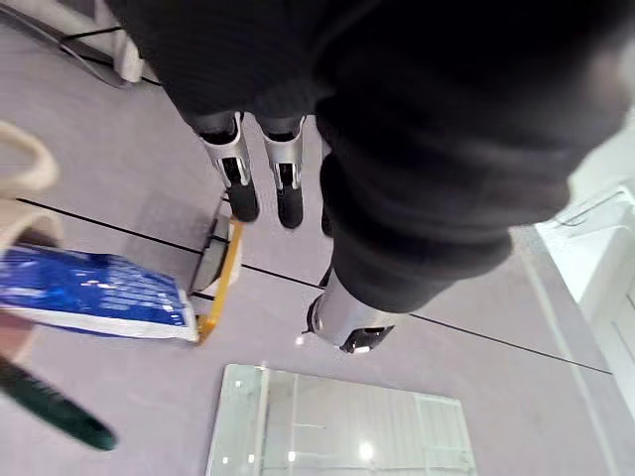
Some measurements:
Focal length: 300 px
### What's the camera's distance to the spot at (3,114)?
49.1 cm

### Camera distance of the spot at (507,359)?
84.7 cm

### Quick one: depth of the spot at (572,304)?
120.2 cm

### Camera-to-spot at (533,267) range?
119.2 cm

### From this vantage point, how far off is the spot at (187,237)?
56.5 cm

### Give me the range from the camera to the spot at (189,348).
47.4 cm

